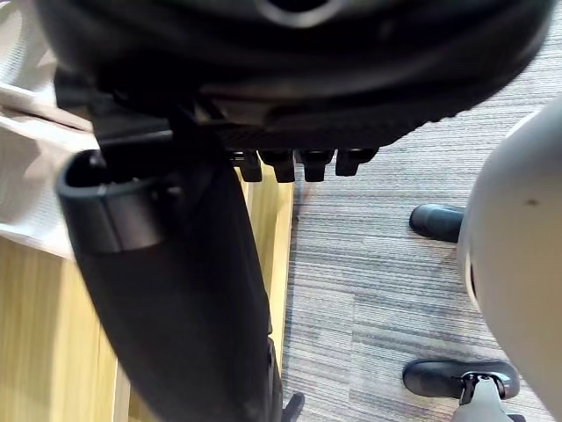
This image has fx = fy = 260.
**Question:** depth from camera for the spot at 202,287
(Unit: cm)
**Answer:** 5.1 cm

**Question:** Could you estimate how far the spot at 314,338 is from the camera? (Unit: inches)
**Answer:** 22.3 in

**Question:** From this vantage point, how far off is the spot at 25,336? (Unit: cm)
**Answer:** 21.6 cm

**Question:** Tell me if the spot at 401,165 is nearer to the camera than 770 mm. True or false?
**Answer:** true

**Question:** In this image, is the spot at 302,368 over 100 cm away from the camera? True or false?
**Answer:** false

